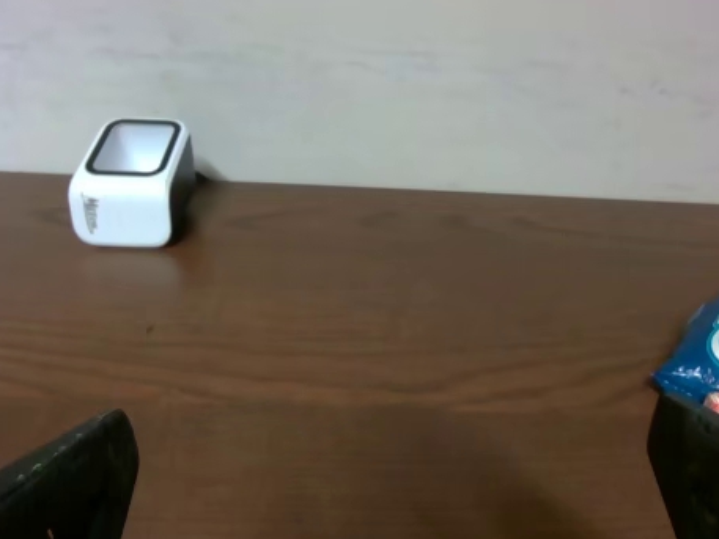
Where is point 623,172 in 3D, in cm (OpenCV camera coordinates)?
(32.1, -11.9, 60.2)

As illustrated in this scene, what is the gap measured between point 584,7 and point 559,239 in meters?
0.243

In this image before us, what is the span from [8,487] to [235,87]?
545 millimetres

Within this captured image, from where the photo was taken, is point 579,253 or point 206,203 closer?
point 579,253

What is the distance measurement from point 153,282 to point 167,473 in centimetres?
19.5

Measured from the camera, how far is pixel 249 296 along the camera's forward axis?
42.0 cm

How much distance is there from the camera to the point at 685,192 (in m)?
0.613

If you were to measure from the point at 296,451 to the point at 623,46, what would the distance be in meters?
0.527

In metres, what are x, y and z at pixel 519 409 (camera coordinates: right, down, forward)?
(0.102, 0.089, 0.322)

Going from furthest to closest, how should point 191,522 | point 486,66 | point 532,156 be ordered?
point 532,156, point 486,66, point 191,522

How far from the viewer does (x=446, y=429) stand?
0.306 meters

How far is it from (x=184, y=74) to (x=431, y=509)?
494 millimetres

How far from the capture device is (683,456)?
0.079 metres

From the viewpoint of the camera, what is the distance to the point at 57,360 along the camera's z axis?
35.1 cm

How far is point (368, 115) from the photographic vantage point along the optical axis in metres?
0.572

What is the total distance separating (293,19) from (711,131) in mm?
492

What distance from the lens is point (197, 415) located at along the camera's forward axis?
313 mm

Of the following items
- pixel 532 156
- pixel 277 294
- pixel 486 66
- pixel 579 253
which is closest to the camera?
pixel 277 294

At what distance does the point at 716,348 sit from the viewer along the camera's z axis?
332 millimetres

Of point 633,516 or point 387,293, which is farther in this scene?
point 387,293

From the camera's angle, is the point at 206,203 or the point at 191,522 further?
the point at 206,203

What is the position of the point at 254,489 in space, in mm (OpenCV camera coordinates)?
(-55, 115, 271)

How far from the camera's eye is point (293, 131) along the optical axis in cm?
58.3
